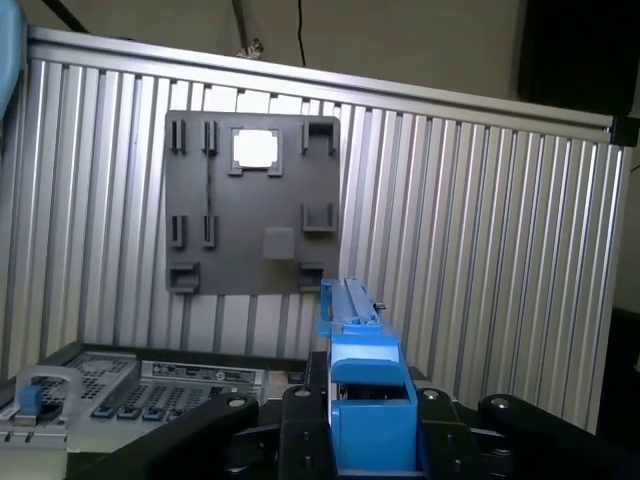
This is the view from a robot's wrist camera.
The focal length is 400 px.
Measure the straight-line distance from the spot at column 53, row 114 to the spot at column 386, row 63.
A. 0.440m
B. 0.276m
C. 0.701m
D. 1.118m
D
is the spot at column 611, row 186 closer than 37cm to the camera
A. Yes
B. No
B
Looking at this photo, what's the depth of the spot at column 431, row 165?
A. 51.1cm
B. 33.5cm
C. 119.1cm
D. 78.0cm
A
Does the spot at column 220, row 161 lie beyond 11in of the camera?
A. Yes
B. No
A
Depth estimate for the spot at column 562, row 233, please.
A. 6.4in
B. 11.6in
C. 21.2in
C
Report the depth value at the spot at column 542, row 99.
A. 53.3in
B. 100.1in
A
